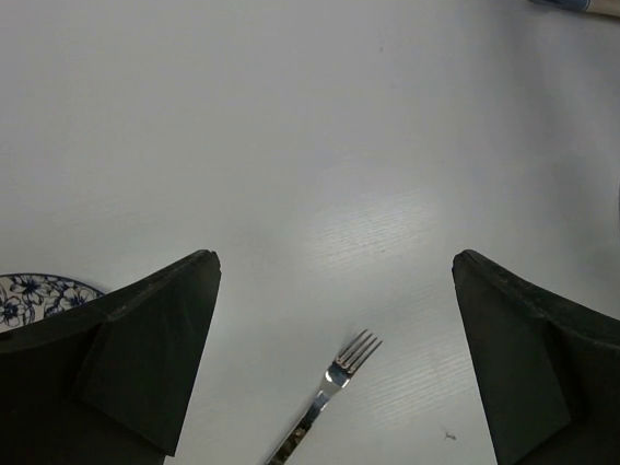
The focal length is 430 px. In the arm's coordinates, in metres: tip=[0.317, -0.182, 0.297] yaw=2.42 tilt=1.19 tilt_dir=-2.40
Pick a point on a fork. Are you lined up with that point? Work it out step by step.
Fork: at (348, 361)
Spot straight below the gripper: (273, 306)
Offset right in the image ≈ 0.075 m
Offset up in the image ≈ -0.052 m
Image right, in the arm's axes = (cos(yaw), sin(yaw)) = (cos(2.42), sin(2.42)) = (-0.751, 0.661)
Image up, in the arm's axes = (-sin(yaw), cos(yaw)) = (-0.661, -0.751)
Move = offset right * image right + offset up * image up = 0.075 * (-0.751, 0.661) + (-0.052) * (-0.661, -0.751) = (-0.022, 0.089) m
Target = tip + move = (0.317, -0.182) + (-0.022, 0.089) = (0.295, -0.093) m
Length of the move = sqrt((-0.022)^2 + 0.089^2) = 0.092 m
Lined up (within 0.02 m)? 0.092 >= 0.02, so no
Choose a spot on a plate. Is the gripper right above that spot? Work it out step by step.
Plate: at (33, 298)
Spot straight below the gripper: (273, 306)
Offset right in the image ≈ -0.200 m
Offset up in the image ≈ 0.004 m
Image right, in the arm's axes = (cos(yaw), sin(yaw)) = (cos(2.42), sin(2.42)) = (-0.751, 0.661)
Image up, in the arm's axes = (-sin(yaw), cos(yaw)) = (-0.661, -0.751)
Move = offset right * image right + offset up * image up = -0.200 * (-0.751, 0.661) + 0.004 * (-0.661, -0.751) = (0.148, -0.135) m
Target = tip + move = (0.317, -0.182) + (0.148, -0.135) = (0.465, -0.317) m
Length of the move = sqrt(0.148^2 + (-0.135)^2) = 0.200 m
Lined up (within 0.02 m)? 0.200 >= 0.02, so no
